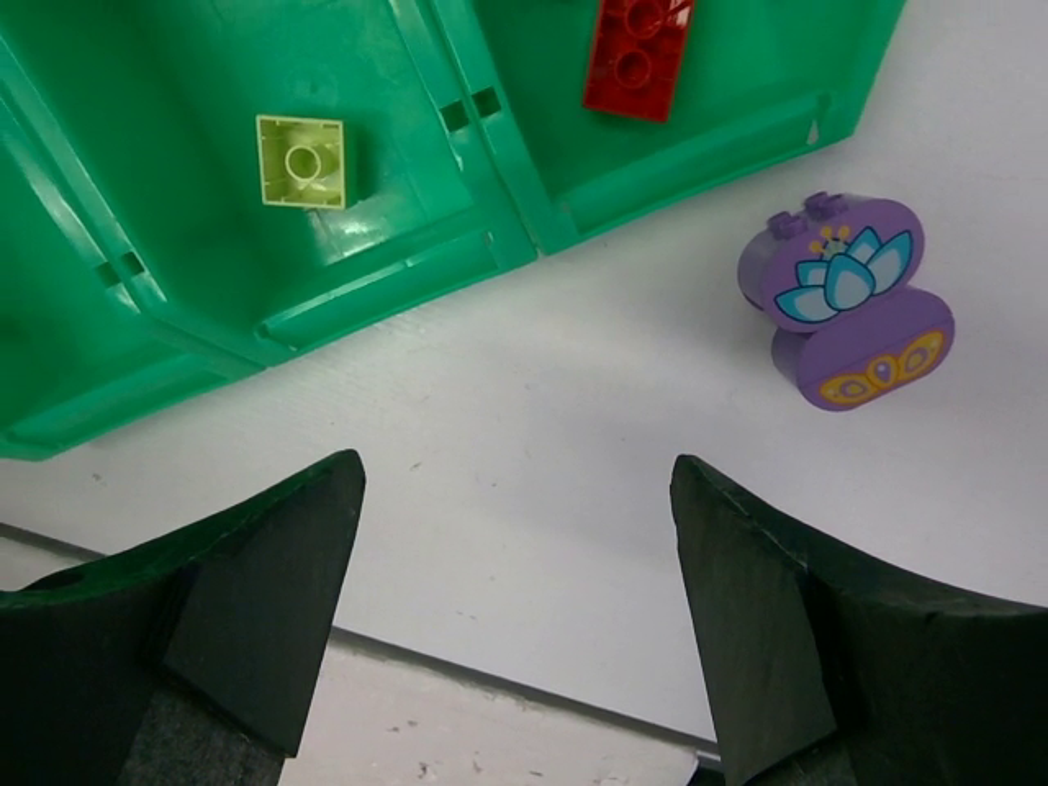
Question: Would the square yellow-green brick make it through a 5 centimetres-wide passage?
A: Yes
B: No
Answer: A

Question: How far off is the bright green plastic compartment tray at (x=154, y=285) from whoever took this picture?
A: 20 centimetres
B: 10 centimetres
C: 88 centimetres
D: 42 centimetres
Answer: A

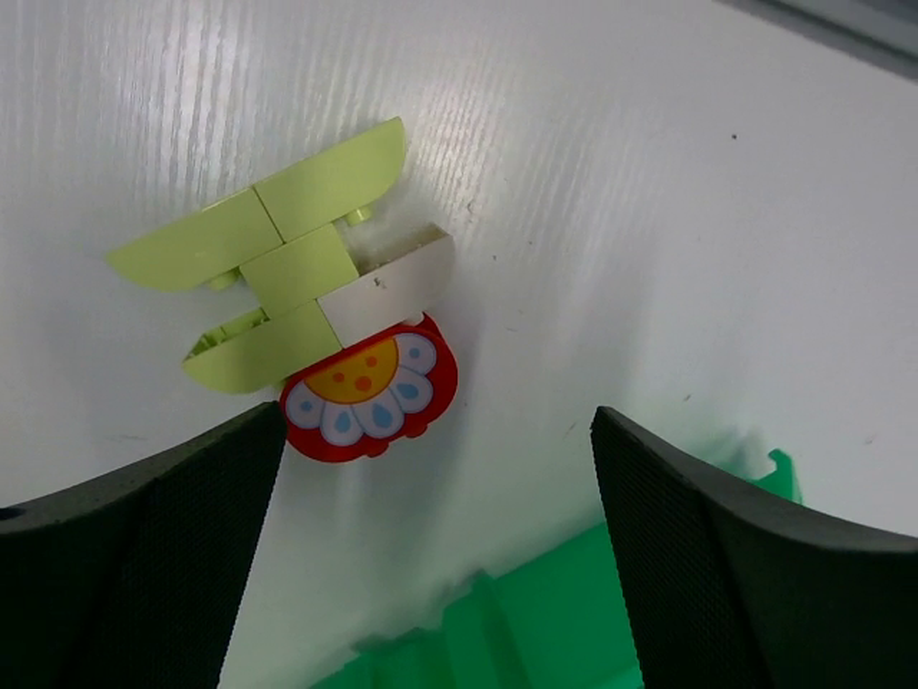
Question: How far off is the pale yellow-green lego at (x=310, y=266) from whoever took this picture?
A: 17 centimetres
B: 32 centimetres
Answer: A

